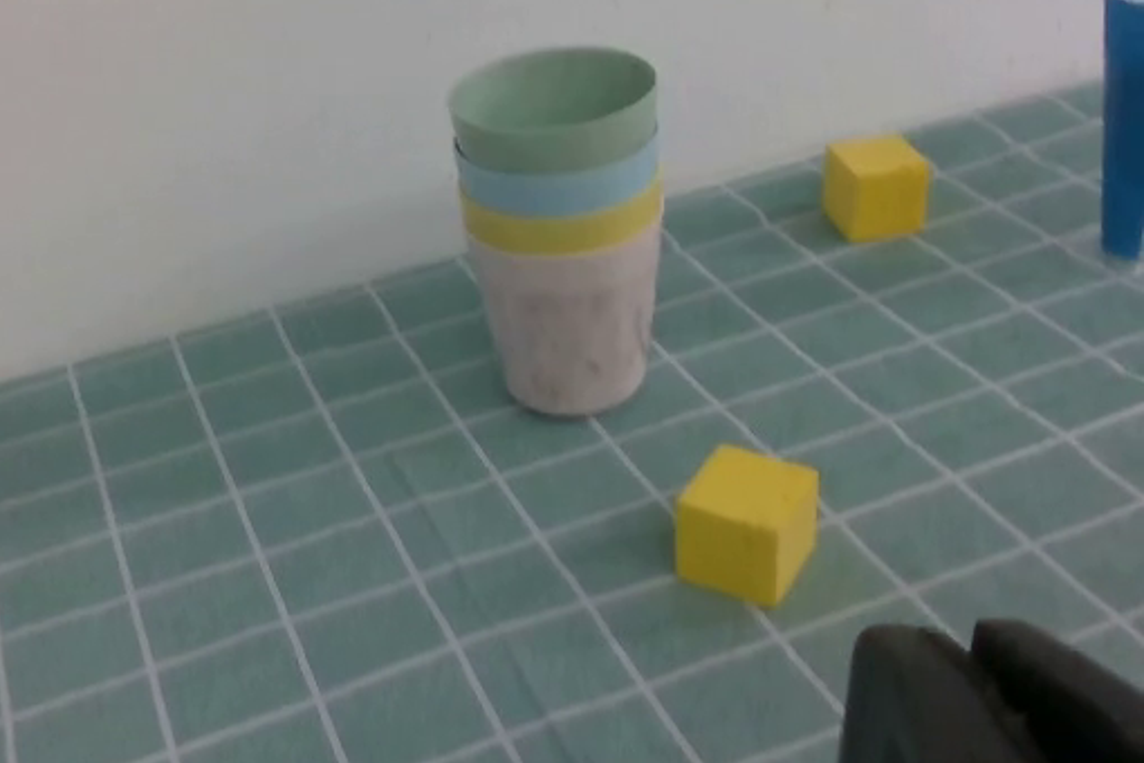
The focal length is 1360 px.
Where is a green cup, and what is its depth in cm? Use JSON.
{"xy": [548, 111], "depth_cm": 53.5}
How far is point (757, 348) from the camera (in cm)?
61.1
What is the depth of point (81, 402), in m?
0.640
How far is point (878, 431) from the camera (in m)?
0.551
